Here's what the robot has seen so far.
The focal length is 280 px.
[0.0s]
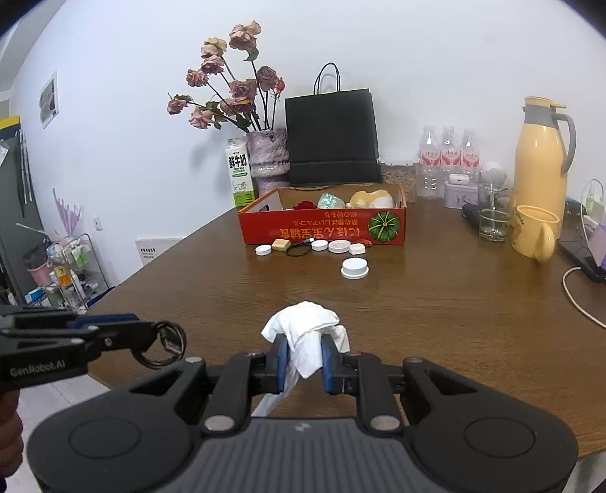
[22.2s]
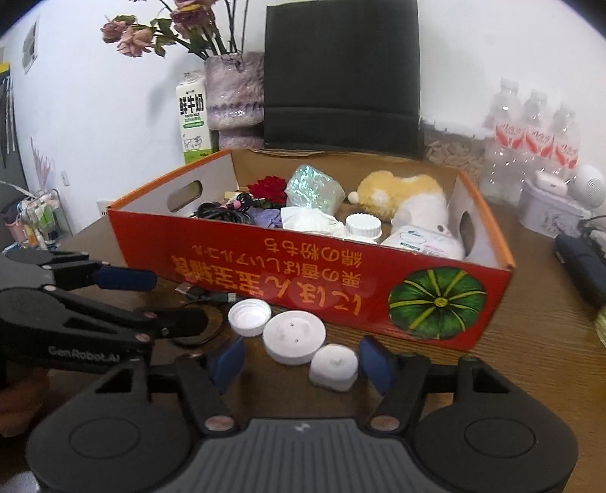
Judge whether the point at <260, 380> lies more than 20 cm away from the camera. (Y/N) N
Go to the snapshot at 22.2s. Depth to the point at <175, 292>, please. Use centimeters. 22.7 cm
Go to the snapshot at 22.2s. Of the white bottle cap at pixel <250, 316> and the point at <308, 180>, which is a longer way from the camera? the point at <308, 180>
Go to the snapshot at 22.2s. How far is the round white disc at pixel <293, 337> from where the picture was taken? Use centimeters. 17.6 cm
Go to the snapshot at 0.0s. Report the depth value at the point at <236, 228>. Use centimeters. 71.0 cm
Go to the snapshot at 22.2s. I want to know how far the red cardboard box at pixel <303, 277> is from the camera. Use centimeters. 17.7 cm
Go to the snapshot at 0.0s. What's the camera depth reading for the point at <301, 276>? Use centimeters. 44.3 cm
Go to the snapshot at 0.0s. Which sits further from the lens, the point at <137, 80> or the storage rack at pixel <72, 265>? the storage rack at pixel <72, 265>
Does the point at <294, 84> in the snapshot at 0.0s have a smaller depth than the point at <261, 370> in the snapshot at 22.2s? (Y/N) N
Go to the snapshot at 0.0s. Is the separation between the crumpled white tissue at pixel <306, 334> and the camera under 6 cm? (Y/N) N
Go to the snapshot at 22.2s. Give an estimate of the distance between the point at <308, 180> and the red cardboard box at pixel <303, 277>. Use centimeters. 14.7 cm
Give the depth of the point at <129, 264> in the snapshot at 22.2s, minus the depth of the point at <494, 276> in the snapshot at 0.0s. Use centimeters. -11.2 cm
